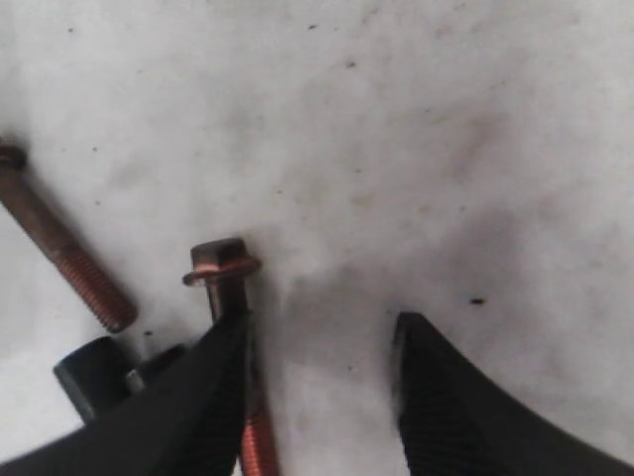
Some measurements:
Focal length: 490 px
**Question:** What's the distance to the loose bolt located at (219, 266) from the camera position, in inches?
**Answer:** 4.8

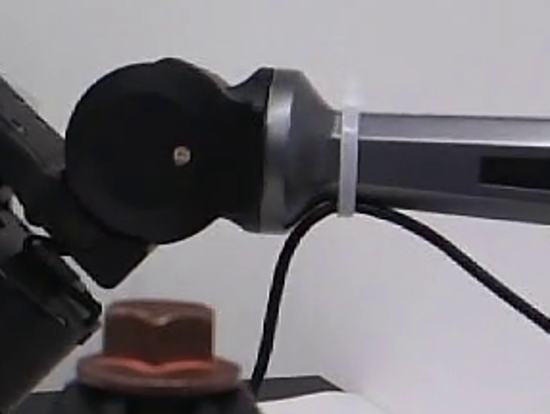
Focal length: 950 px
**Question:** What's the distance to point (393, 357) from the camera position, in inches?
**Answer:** 37.8

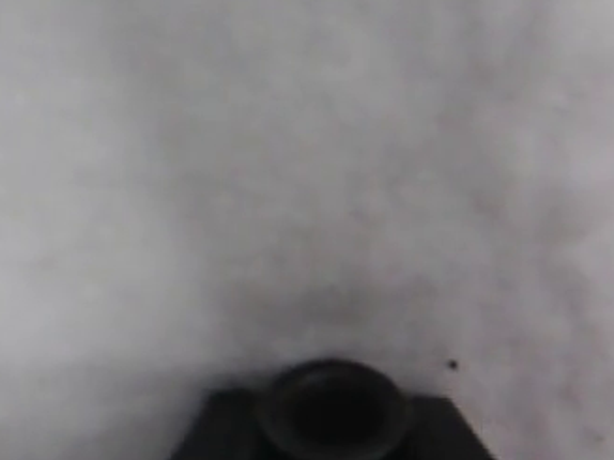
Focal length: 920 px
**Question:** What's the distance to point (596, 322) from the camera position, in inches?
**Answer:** 4.7

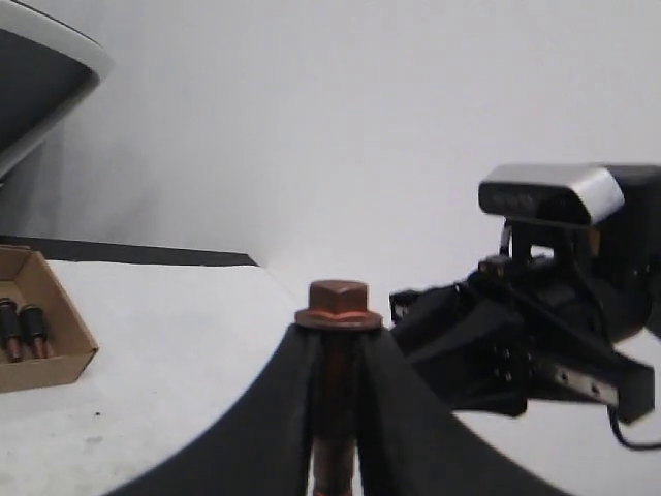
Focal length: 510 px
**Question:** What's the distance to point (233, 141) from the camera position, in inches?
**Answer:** 39.0

